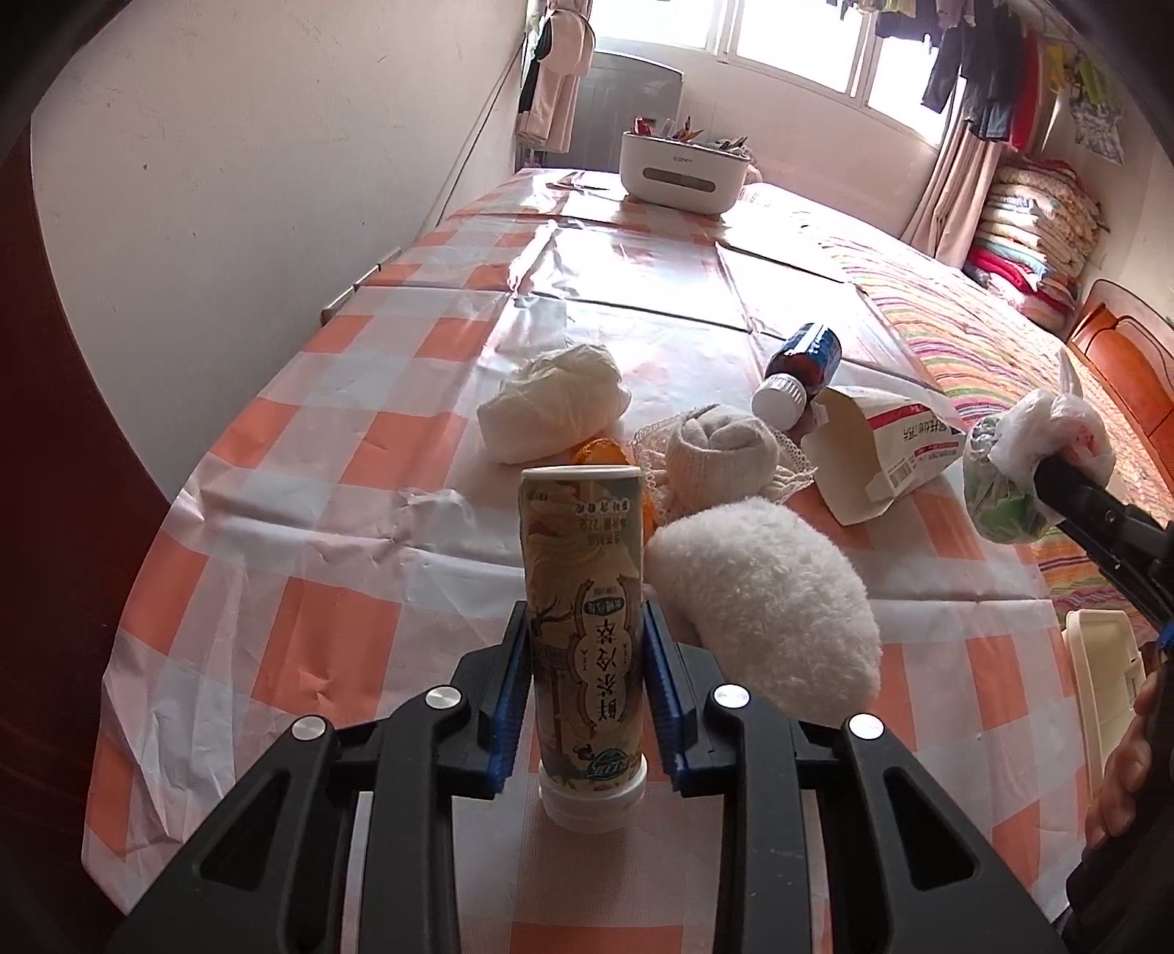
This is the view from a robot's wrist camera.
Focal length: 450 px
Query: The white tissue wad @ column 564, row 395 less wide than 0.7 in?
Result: Nope.
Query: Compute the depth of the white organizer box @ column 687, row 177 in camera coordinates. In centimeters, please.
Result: About 54.4 cm.
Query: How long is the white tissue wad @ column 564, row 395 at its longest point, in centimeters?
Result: 7.4 cm or so.
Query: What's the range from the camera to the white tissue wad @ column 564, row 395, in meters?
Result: Roughly 0.214 m.
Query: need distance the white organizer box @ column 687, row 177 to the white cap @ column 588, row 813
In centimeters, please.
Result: My estimate is 73.9 cm.
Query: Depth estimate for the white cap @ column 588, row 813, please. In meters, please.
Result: The white cap @ column 588, row 813 sits about 0.106 m away.
